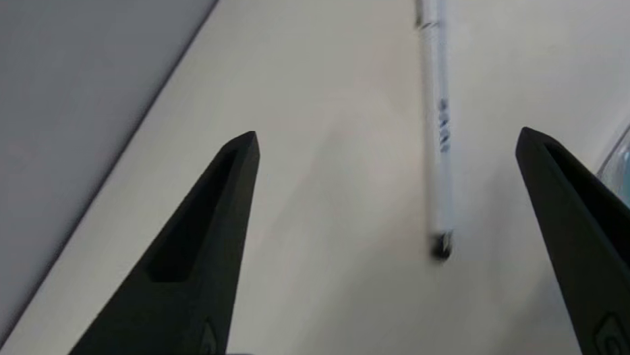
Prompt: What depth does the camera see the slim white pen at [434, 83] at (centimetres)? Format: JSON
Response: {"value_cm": 18.1}

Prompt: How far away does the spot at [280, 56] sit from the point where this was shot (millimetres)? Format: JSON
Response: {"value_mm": 203}

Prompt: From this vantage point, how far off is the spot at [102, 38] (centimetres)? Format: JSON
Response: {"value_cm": 17.1}

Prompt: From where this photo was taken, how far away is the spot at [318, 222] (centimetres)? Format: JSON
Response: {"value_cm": 19.2}

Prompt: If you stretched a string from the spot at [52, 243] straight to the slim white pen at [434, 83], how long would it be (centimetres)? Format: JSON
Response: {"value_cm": 19.1}

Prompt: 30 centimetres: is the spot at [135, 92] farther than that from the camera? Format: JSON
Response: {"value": false}

